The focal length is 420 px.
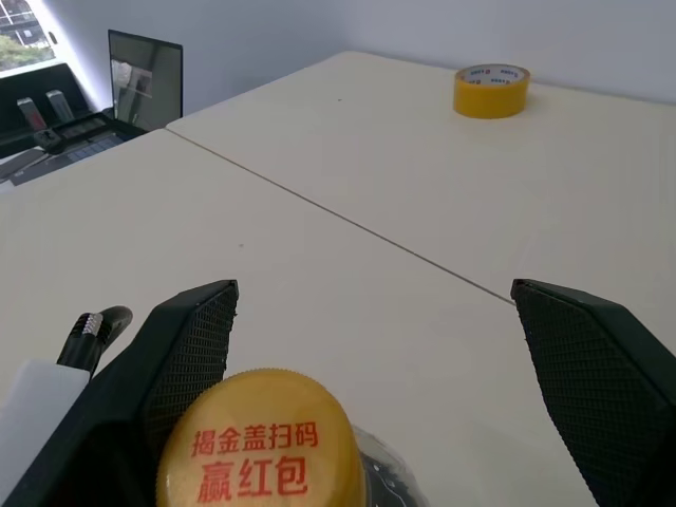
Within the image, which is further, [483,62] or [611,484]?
[483,62]

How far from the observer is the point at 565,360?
8.0 cm

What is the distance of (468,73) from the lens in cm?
50.2

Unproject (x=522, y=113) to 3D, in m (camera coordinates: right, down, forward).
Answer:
(0.223, -0.164, 0.483)

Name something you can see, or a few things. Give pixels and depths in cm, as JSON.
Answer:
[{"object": "yellow cap", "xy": [262, 442], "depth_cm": 6.2}]

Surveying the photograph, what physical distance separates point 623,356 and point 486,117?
473mm

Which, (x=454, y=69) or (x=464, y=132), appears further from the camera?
(x=454, y=69)

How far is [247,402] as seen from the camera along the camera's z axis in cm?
6.3

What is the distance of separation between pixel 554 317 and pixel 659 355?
21 mm

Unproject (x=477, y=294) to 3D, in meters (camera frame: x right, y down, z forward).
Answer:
(0.097, 0.027, 0.277)

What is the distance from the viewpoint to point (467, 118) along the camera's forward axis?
0.491 m

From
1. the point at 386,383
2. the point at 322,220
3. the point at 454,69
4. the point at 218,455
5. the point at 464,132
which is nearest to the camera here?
the point at 218,455

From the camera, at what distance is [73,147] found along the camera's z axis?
84.0cm

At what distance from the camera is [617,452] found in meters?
0.066

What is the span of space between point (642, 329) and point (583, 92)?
0.546 metres

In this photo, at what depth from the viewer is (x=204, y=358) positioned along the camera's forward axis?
0.263ft

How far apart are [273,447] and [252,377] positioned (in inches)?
0.43

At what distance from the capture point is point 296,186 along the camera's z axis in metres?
0.416
